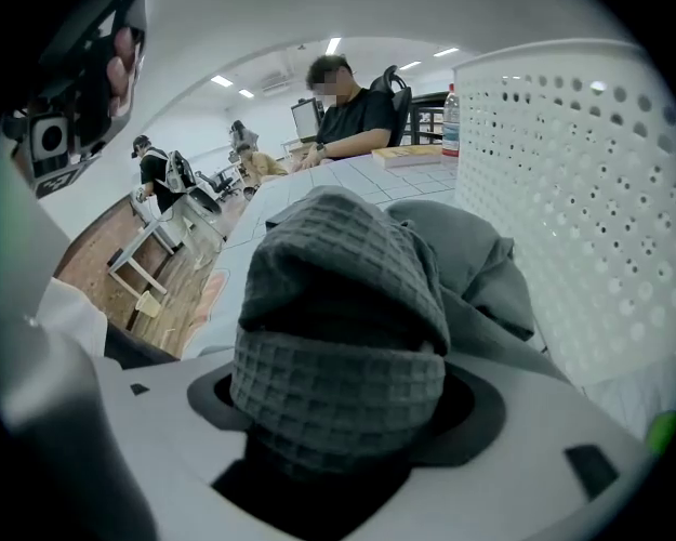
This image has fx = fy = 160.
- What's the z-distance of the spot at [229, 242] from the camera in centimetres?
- 29.6 cm
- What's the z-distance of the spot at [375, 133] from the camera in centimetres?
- 55.8 cm
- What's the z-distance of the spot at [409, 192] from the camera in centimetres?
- 27.9 cm
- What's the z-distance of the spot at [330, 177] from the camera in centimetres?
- 42.2 cm
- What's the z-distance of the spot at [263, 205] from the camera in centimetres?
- 39.1 cm
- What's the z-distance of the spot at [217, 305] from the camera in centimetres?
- 18.6 cm
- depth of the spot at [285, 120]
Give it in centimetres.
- 434.9 cm
